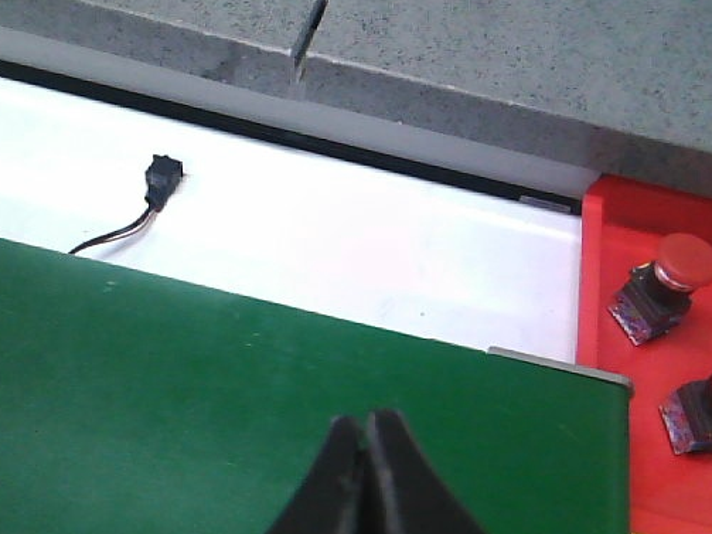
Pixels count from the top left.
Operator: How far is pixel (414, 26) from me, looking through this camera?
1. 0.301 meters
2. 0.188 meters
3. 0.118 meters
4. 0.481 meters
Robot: 4
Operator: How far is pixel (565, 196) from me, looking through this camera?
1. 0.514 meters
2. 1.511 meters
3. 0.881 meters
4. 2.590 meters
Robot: 1
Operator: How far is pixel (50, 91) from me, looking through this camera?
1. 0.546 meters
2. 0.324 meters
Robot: 1
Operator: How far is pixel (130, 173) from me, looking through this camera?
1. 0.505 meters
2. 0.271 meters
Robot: 1
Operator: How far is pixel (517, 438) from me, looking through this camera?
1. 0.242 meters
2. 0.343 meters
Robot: 2
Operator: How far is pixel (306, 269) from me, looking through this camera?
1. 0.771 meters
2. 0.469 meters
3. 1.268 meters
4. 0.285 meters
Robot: 2
